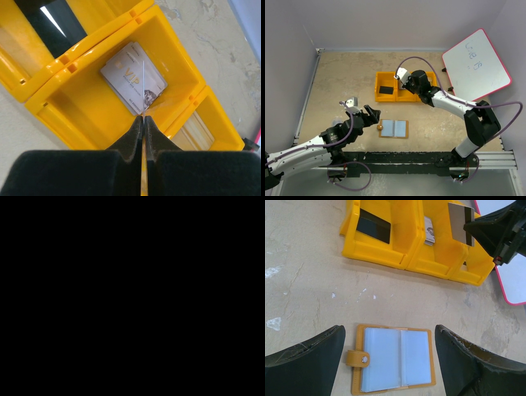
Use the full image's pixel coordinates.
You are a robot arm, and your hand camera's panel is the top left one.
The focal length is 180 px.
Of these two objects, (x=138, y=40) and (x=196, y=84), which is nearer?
(x=196, y=84)

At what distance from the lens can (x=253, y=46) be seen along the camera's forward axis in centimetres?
39.9

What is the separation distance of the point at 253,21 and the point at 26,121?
48.5 centimetres

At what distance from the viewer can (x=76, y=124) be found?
9.40 inches

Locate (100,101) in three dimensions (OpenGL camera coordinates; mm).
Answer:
(-41, -5, -252)

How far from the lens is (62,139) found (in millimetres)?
204

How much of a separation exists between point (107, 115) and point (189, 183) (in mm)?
229

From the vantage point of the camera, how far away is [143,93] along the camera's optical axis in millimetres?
262

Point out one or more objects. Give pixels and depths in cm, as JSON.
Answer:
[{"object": "VIP card", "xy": [132, 77], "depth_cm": 25.9}]

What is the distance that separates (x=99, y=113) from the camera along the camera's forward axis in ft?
0.82

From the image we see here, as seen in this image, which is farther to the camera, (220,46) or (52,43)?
(220,46)

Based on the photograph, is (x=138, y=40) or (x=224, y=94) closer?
(x=138, y=40)

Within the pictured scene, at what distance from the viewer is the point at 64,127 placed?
0.642 ft

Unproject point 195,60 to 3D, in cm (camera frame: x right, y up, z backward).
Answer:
(12.2, 7.0, -32.2)

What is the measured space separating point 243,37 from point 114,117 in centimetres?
34.3

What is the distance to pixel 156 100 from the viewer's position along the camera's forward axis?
273mm

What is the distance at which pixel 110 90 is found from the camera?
10.15 inches

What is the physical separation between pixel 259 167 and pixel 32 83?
18.5cm
